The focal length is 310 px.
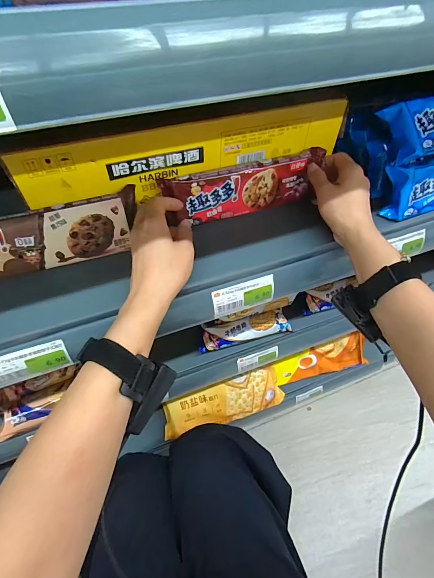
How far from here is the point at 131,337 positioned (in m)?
0.27

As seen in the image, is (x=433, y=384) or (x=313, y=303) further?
(x=313, y=303)

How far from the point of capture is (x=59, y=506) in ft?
0.68

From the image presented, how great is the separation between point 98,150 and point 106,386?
24.5cm

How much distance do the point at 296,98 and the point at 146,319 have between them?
30.4cm

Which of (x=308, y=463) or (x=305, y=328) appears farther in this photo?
(x=308, y=463)

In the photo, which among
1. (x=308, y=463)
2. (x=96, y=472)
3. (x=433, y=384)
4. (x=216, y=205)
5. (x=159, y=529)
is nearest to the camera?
(x=96, y=472)

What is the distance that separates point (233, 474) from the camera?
48.8 centimetres

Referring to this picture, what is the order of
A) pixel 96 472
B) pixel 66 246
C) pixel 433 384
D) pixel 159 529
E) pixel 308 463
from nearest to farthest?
1. pixel 96 472
2. pixel 433 384
3. pixel 66 246
4. pixel 159 529
5. pixel 308 463

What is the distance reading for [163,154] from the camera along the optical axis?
36.2cm

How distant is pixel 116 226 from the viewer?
1.201 ft

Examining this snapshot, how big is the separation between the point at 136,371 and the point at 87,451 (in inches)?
2.62

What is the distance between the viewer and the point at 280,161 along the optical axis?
1.311 ft

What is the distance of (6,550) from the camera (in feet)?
0.60

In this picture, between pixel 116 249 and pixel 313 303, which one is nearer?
pixel 116 249

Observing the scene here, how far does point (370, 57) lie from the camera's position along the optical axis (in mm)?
209

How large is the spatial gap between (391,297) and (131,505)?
45.1cm

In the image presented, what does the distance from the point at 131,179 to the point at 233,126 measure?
0.440 ft

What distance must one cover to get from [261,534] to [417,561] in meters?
0.52

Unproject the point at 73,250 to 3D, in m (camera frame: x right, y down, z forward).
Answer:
(-0.165, -0.044, 0.361)

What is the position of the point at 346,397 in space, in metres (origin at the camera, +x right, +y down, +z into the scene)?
(0.386, 0.322, 0.933)

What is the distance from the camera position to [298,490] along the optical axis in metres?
0.80

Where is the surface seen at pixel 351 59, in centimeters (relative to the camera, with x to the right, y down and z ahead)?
(9.0, -15.3, 20.9)
